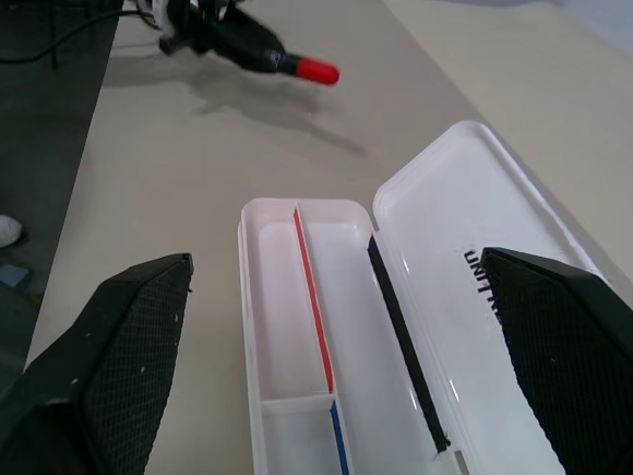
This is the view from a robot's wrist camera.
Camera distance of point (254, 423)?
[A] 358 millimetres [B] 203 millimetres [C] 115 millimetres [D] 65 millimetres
[B] 203 millimetres
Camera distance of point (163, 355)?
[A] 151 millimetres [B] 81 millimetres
[B] 81 millimetres
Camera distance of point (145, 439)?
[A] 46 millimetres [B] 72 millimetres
[B] 72 millimetres
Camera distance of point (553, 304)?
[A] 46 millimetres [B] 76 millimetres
[B] 76 millimetres
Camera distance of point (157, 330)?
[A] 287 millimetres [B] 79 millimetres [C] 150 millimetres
[B] 79 millimetres
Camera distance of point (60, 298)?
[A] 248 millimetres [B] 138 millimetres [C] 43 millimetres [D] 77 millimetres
[A] 248 millimetres
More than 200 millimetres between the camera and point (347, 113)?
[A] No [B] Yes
[B] Yes
